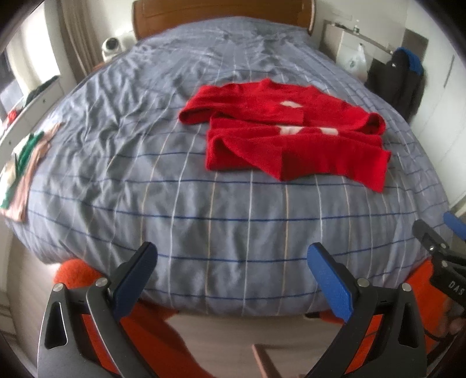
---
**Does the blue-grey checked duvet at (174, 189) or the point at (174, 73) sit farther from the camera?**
the point at (174, 73)

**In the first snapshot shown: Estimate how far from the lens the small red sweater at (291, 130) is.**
26.9 cm

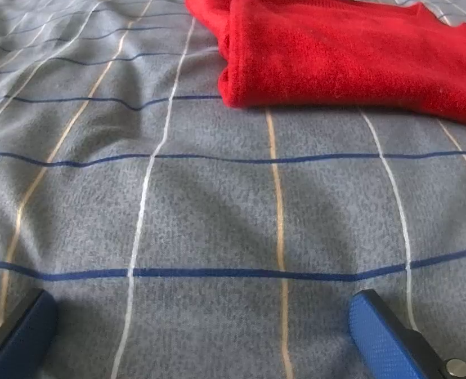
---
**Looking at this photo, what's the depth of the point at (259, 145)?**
14.0 cm

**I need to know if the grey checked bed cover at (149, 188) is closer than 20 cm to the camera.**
yep

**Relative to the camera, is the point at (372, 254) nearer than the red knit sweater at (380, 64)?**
yep

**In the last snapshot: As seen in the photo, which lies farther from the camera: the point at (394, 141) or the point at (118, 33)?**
the point at (118, 33)

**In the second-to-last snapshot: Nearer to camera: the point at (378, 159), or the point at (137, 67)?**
the point at (378, 159)

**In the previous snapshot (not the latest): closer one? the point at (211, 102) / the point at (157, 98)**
the point at (211, 102)

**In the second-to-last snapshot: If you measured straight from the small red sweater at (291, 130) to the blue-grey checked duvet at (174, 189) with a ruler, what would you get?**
20.1 cm

